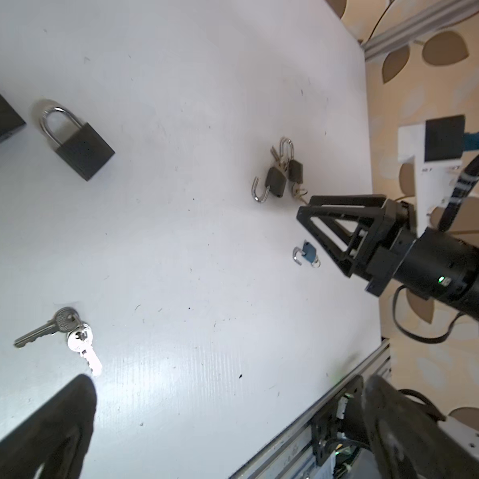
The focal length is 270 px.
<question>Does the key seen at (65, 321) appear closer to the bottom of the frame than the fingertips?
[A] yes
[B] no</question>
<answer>B</answer>
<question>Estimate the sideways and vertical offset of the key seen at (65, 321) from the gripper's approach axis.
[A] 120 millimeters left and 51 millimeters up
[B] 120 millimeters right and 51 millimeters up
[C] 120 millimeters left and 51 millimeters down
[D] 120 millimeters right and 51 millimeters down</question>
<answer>C</answer>
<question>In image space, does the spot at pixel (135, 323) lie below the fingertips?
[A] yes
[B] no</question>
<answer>B</answer>
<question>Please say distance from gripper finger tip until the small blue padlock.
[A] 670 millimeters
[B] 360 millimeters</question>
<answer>B</answer>
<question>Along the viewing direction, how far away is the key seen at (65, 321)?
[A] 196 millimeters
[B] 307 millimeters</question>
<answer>A</answer>
